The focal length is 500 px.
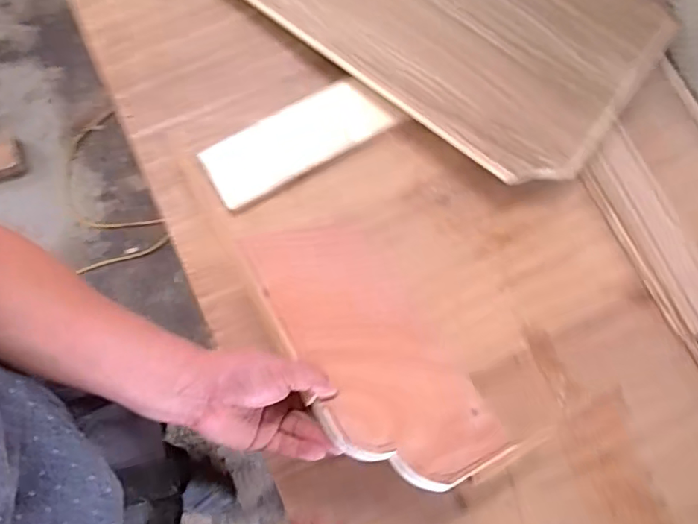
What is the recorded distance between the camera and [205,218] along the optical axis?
63.6 cm

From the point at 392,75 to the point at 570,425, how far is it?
509mm

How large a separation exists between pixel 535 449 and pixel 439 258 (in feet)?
0.855

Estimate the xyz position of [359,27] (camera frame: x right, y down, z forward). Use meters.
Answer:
(0.013, -0.326, 0.685)

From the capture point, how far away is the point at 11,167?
1337 millimetres

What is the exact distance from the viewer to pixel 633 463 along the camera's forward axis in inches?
25.39

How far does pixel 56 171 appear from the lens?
1.387 meters

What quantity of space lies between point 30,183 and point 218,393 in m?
1.295

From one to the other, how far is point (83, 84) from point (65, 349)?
134.7 centimetres

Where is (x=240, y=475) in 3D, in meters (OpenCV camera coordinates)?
(-0.289, 0.565, 1.330)

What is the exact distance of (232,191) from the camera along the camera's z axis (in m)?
0.643

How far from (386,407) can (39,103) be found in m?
1.453

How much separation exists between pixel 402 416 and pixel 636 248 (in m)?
0.400

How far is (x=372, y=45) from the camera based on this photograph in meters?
0.682

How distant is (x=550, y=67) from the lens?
686 millimetres

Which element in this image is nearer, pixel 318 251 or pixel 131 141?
pixel 318 251

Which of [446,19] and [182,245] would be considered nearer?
[182,245]

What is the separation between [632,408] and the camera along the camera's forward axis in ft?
2.161

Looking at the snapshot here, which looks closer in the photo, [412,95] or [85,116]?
[412,95]

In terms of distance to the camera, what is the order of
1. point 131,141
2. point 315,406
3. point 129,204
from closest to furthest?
point 315,406, point 131,141, point 129,204

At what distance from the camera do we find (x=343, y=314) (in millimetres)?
533

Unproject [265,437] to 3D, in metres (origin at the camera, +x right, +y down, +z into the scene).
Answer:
(-0.076, 0.157, 0.450)

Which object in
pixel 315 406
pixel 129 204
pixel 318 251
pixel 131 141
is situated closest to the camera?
pixel 315 406
